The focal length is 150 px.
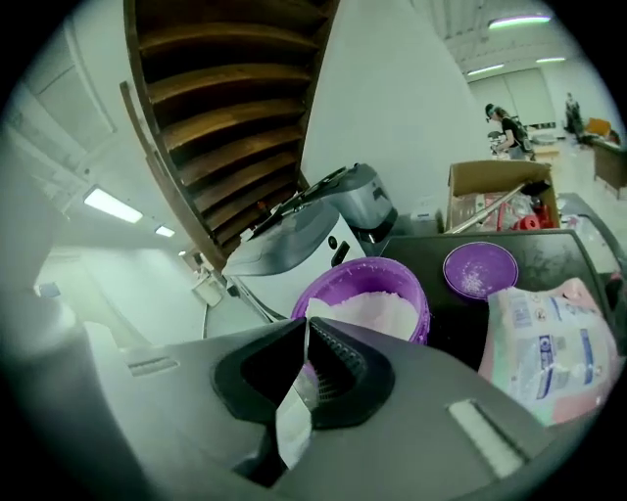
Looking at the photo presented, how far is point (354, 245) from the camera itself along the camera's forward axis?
0.689m

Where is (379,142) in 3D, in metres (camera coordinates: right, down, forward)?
(0.548, -0.848, 0.994)

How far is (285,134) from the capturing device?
1.174 meters

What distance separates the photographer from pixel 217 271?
4.254ft

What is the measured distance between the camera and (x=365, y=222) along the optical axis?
38.15 inches

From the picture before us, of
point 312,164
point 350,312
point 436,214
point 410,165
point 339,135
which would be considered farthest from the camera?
point 312,164

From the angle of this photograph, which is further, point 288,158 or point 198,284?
point 198,284

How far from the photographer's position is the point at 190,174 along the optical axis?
2.538 ft

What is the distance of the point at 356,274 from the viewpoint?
9.37 inches

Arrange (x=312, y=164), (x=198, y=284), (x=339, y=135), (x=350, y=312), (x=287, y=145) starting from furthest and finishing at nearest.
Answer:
(x=198, y=284)
(x=312, y=164)
(x=287, y=145)
(x=339, y=135)
(x=350, y=312)

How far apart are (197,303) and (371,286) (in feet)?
13.568

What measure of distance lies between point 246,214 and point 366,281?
1658 millimetres

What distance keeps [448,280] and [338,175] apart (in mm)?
1022

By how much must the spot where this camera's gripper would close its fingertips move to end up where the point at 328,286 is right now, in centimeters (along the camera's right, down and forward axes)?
(3.5, 1.4, 13.7)

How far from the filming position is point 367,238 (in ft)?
3.304

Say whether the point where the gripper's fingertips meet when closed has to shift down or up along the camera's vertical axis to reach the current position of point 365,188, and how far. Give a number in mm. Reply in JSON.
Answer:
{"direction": "up", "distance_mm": 443}

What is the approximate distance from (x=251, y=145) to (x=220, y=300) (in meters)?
3.714

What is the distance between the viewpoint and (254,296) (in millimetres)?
576

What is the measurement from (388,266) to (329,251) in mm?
342

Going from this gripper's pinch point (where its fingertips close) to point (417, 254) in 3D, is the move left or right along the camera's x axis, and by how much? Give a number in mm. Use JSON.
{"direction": "right", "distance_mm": 311}

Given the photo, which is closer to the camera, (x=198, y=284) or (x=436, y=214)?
(x=436, y=214)

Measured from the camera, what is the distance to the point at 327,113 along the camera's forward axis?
3.332 ft

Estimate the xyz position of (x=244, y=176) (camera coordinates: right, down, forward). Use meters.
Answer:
(-0.621, -0.643, 1.215)

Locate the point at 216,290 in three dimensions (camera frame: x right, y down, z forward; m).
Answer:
(-2.576, 1.172, 3.478)

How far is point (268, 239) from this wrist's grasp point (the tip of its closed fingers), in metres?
0.418

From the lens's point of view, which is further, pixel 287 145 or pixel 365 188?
pixel 287 145

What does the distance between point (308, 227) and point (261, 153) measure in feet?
3.492
